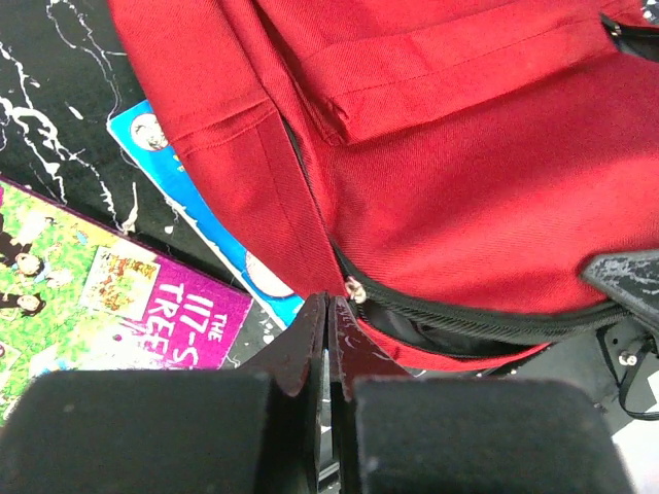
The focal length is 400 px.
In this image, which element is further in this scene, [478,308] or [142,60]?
[142,60]

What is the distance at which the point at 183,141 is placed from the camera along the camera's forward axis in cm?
21.2

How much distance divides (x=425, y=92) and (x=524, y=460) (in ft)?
0.720

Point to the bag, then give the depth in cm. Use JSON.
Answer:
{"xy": [464, 185], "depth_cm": 19.6}

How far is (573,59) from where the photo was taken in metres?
0.242

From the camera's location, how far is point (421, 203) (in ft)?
0.630

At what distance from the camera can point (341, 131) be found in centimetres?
21.1

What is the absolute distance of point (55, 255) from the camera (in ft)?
0.801

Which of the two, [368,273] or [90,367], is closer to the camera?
[368,273]

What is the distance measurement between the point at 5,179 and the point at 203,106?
139 millimetres

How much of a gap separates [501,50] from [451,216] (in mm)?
118

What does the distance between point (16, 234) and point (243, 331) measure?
15.2cm

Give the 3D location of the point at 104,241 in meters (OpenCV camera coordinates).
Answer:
(-0.143, -0.006, 0.251)

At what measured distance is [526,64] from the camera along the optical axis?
0.770 feet

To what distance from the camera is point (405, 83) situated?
0.217 m

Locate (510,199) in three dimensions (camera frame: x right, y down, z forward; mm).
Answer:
(84, -24, 188)

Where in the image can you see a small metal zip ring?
[355, 292]

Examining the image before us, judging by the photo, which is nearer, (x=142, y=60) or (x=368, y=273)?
(x=368, y=273)

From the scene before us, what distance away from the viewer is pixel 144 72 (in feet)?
0.714
